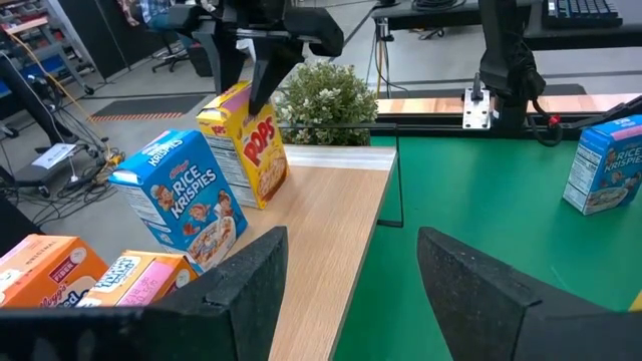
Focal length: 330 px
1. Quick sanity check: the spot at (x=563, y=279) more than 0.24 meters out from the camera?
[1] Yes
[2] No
1
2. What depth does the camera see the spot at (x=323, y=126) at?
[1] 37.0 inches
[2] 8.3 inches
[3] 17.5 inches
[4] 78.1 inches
3
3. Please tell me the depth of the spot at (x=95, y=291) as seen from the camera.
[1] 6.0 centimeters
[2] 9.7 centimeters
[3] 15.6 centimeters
3
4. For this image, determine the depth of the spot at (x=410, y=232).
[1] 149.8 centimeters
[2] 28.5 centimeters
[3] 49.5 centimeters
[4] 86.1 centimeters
3
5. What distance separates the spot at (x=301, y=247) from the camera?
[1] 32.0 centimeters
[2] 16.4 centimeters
1
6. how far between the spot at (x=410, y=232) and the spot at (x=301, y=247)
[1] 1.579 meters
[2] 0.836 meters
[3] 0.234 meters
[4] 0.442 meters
3
